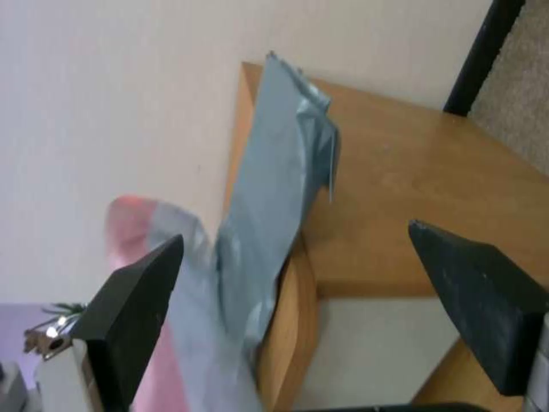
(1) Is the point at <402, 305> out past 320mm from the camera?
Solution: nope
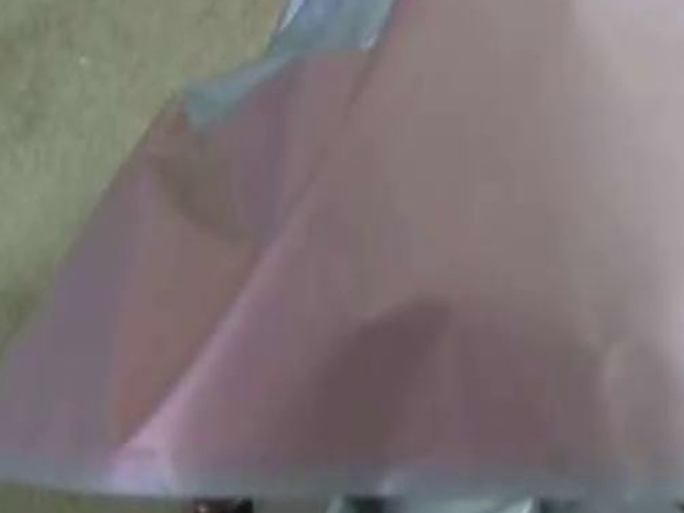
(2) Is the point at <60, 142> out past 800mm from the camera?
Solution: nope
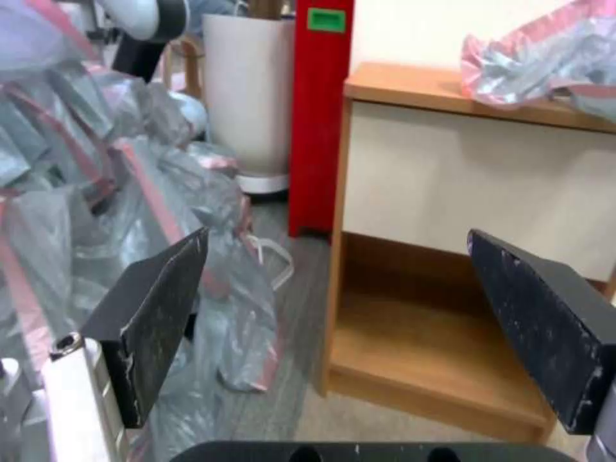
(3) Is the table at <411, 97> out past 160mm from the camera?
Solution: yep
